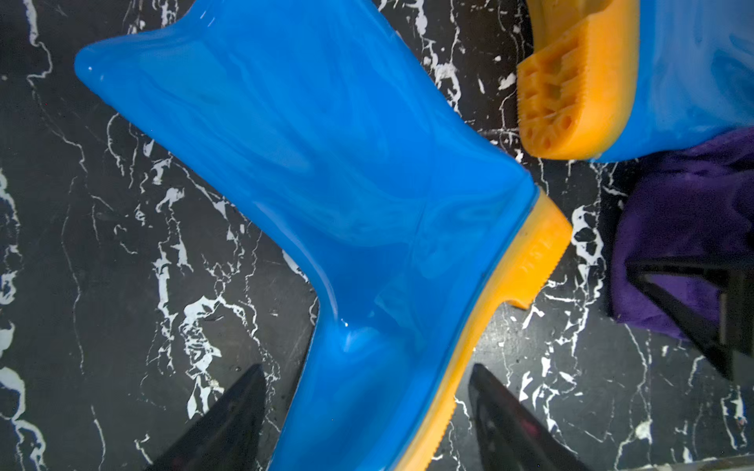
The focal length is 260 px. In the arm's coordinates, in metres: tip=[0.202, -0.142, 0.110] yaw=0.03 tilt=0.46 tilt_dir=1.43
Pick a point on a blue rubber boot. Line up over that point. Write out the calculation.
Blue rubber boot: pixel (249, 115)
Spot straight below the gripper: (358, 307)
Offset right in the picture: about -0.069 m
Offset up in the picture: about 0.117 m
Picture right, in the arm's axes = (cos(yaw), sin(yaw)) = (cos(0.03), sin(0.03)) = (1.000, 0.030)
Picture up, in the arm's axes = (-sin(yaw), cos(yaw)) = (-0.030, 1.000)
Move = offset right * picture right + offset up * picture up = -0.069 * (1.000, 0.030) + 0.117 * (-0.030, 1.000) = (-0.073, 0.115) m
Goal = tip + move = (0.202, -0.142) + (-0.073, 0.115) = (0.129, -0.027) m
Length of the move = sqrt((-0.073)^2 + 0.115^2) = 0.136 m
Lined up before the move (within 0.02 m)? 0.136 >= 0.02, so no
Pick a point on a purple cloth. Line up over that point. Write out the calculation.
Purple cloth: pixel (661, 223)
Spot straight below the gripper: (358, 307)
Offset right in the picture: about 0.216 m
Offset up in the picture: about 0.054 m
Picture right, in the arm's axes = (cos(yaw), sin(yaw)) = (cos(0.03), sin(0.03)) = (1.000, 0.030)
Picture up, in the arm's axes = (-sin(yaw), cos(yaw)) = (-0.030, 1.000)
Move = offset right * picture right + offset up * picture up = 0.216 * (1.000, 0.030) + 0.054 * (-0.030, 1.000) = (0.214, 0.060) m
Goal = tip + move = (0.202, -0.142) + (0.214, 0.060) = (0.416, -0.082) m
Length of the move = sqrt(0.214^2 + 0.060^2) = 0.222 m
Lined up before the move (within 0.02 m)? 0.222 >= 0.02, so no
